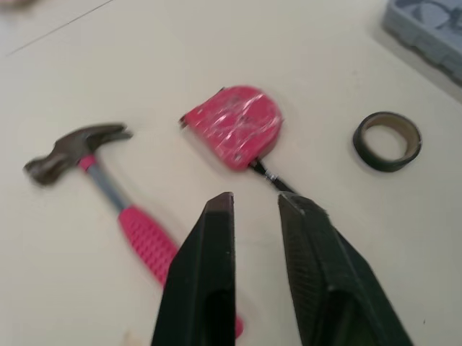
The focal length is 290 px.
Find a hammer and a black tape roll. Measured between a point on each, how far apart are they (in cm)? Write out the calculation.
Hammer: at (74, 149), depth ~ 20.6 cm
Black tape roll: at (388, 119), depth ~ 20.5 cm
Difference in the image plane ~ 22.9 cm
Depth difference = 20.6 - 20.5 = 0.1 cm
Distance = sqrt(difference in the image plane**2 + depth difference**2) = sqrt(22.9**2 + 0.1**2) = 22.9 cm
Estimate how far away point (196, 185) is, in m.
0.201
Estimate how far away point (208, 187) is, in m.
0.200
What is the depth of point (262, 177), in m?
0.201
